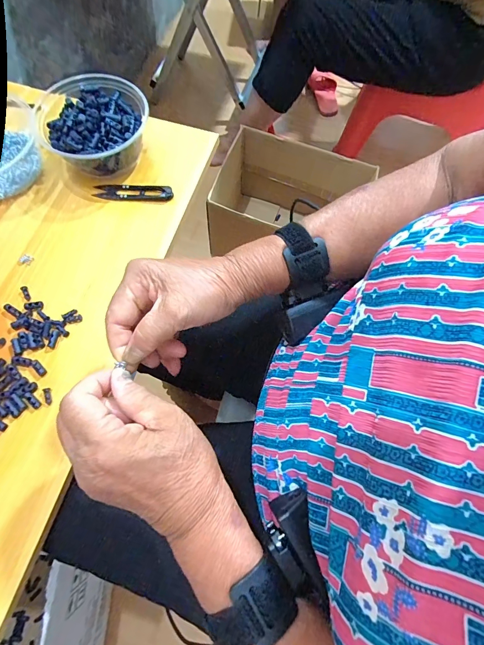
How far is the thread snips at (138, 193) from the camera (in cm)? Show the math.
Edge pixels: (95, 191), (173, 194)
Physical size ≈ 10.0 cm
Size in pixels = sqrt((173 - 95)^2 + (194 - 191)^2) = 78 px
Focal length ≈ 330 px
Depth = focal length * physical size / size in pixels = 330 * 10.0 / 78 = 42.3 cm
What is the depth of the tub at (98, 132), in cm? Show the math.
Edge pixels: (34, 115), (148, 115)
Physical size ≈ 14.3 cm
Size in pixels = 148 - 34 = 114 px
Depth = focal length * physical size / size in pixels = 330 * 14.3 / 114 = 41.4 cm
